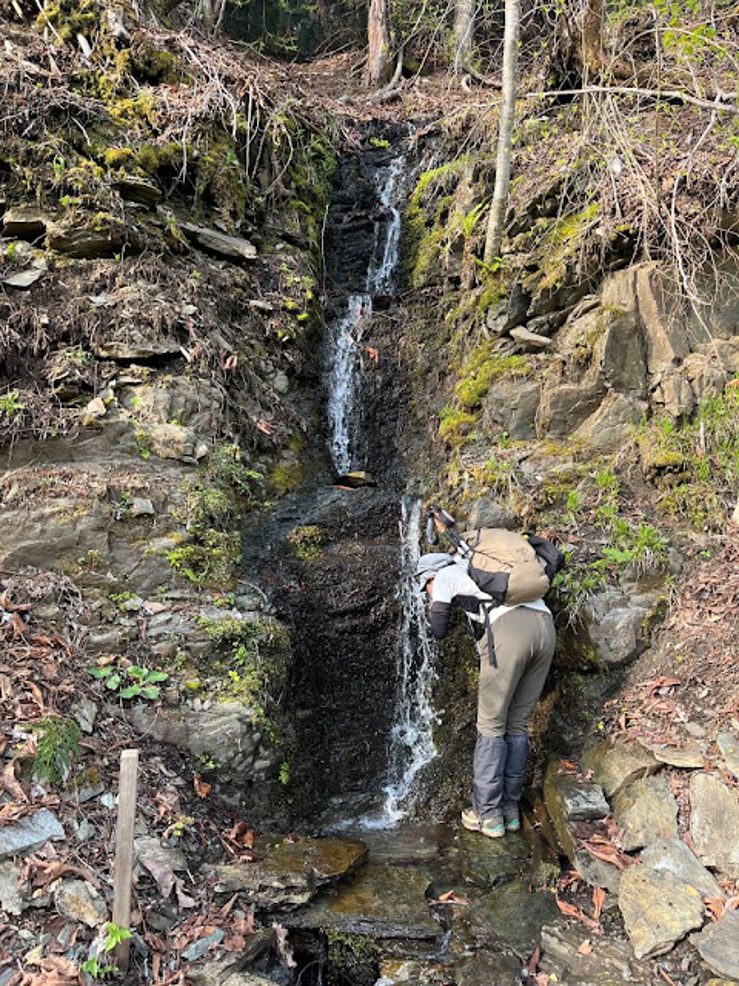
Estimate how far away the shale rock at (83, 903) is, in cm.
345.5
